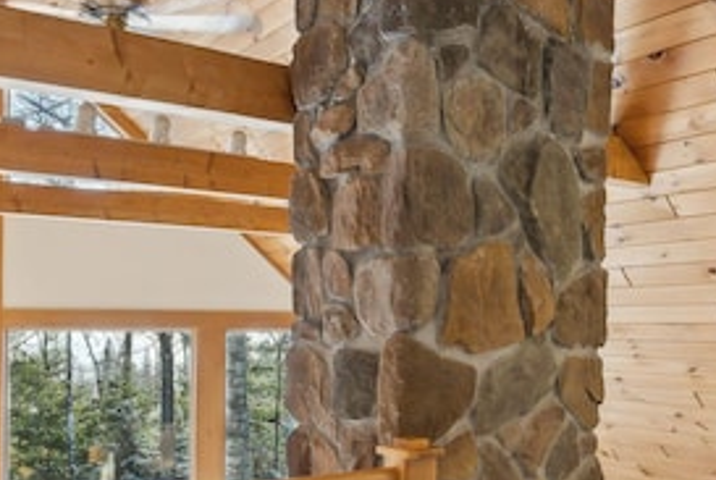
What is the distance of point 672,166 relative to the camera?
382cm

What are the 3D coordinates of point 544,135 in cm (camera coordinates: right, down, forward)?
(49, -28, 239)

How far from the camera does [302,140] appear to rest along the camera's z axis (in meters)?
2.49

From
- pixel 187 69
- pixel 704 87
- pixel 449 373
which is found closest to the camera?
pixel 449 373

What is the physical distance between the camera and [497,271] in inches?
87.2

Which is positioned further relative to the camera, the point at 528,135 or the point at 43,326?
the point at 43,326

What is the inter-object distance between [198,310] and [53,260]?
122 cm

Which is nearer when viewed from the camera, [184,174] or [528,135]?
[528,135]

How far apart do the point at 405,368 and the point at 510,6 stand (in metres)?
1.01

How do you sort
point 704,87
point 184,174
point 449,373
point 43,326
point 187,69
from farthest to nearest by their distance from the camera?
point 43,326, point 184,174, point 704,87, point 187,69, point 449,373

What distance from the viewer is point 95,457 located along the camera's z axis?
635cm

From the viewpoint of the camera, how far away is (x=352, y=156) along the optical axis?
224 centimetres

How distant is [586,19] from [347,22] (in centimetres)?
70

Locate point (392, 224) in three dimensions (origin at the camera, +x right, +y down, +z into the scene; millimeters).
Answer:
(76, -34, 2089)

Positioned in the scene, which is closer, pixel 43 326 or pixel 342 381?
pixel 342 381

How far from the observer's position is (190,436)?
22.1 ft

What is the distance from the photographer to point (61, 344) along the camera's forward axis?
6.25 metres

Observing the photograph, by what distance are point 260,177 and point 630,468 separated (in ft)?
11.3

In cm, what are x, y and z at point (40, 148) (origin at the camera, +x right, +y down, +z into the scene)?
(-154, -44, 401)

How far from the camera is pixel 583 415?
2425 millimetres

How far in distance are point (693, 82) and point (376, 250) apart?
1906mm

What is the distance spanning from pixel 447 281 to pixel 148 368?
16.4ft

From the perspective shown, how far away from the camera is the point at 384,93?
2159 millimetres
